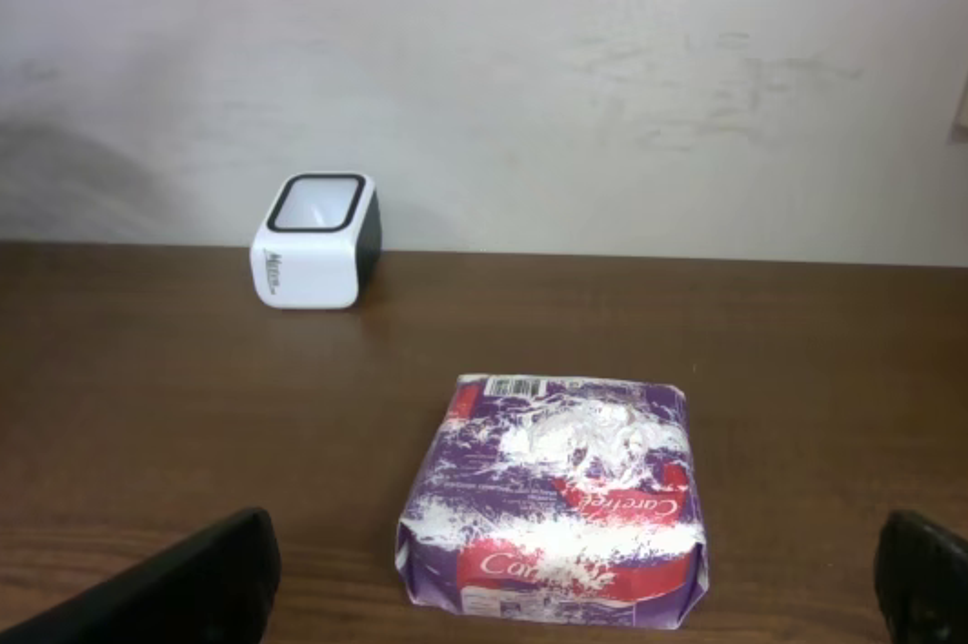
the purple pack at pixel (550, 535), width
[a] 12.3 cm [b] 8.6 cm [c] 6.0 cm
a
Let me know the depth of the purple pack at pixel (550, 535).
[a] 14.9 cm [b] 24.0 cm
b
